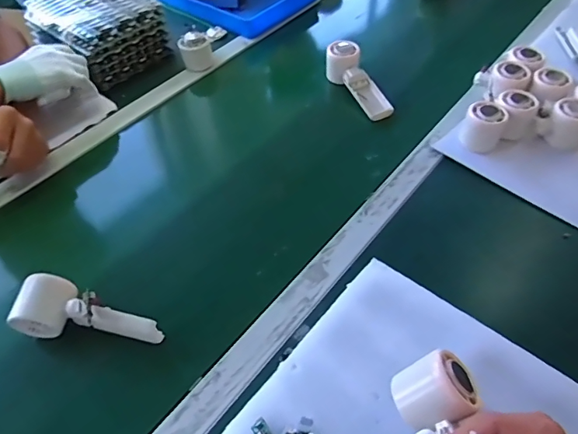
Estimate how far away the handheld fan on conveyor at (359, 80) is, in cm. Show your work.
Opposite edges: (332, 42), (376, 121)
Actual size ≈ 15.2 cm
Apparent size = √((376 − 332)² + (121 − 42)²) = 90 px
Focal length ≈ 440 px
Distance = focal length × actual size ÷ apparent size = 440 × 15.2 ÷ 90 = 74.3 cm
